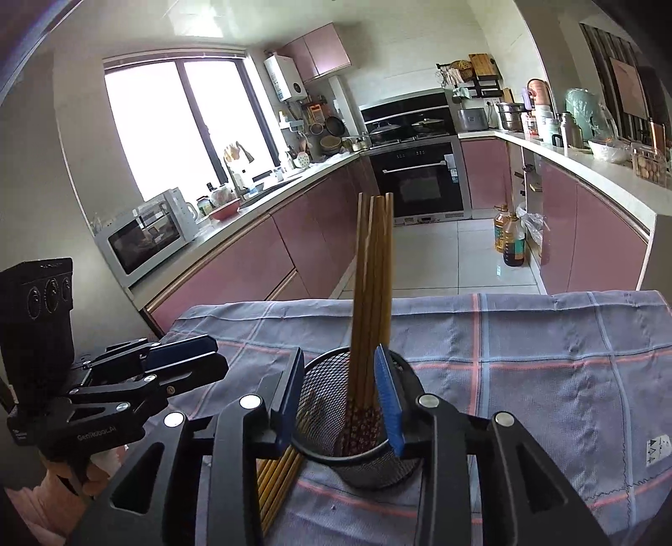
(1) Is point 507,474 in excess of 0.3 ft from the lens? Yes or no?
Solution: no
(2) Point 279,95 and point 247,207: which of them is farther from the lens?
Solution: point 279,95
(3) Estimate the distance between the camera and point 486,98. I need it in feet. A rough figure will do.
Solution: 5
(4) Has point 366,164 got more than 5.1 ft of space between it and the camera? Yes or no?
Solution: yes
(5) Estimate depth: point 287,144. I need it in feet. A rough figure will do.
Solution: 7
(6) What's the 3D distance point 507,474 to point 287,144? I need it in feet. A rough figure will do.
Solution: 8
(7) Measure the straight-line distance from point 366,164 to point 486,98. I need it in feet. A rough figure will do.
Solution: 5
